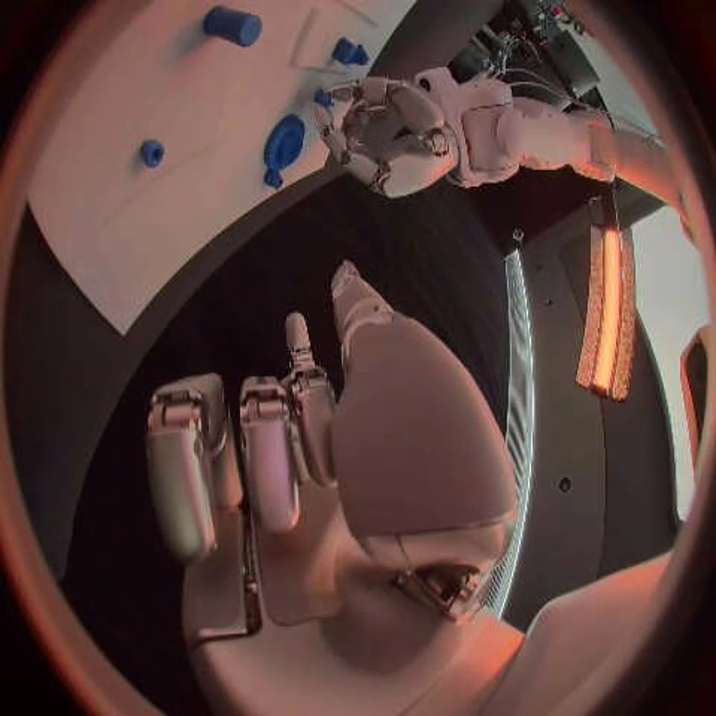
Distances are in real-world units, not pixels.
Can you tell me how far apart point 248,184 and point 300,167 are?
0.117 m

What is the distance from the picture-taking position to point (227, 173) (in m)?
0.153

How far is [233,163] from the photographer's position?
5.89 inches

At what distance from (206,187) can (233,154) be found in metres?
0.038

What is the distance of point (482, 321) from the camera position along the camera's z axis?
137.2 centimetres

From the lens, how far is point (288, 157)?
195mm

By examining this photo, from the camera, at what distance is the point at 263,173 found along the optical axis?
0.204m

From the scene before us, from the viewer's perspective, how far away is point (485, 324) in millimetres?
1402

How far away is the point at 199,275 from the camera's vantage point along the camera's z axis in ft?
0.729

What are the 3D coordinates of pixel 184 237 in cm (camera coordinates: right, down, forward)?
(-17.8, -10.1, 15.3)

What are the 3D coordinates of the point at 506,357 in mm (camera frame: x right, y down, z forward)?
(1514, -2, 1638)

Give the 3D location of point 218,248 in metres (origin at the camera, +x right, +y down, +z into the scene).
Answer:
(-0.195, -0.128, 0.238)

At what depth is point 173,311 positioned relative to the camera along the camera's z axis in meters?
0.199

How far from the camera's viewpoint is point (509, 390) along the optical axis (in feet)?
5.193
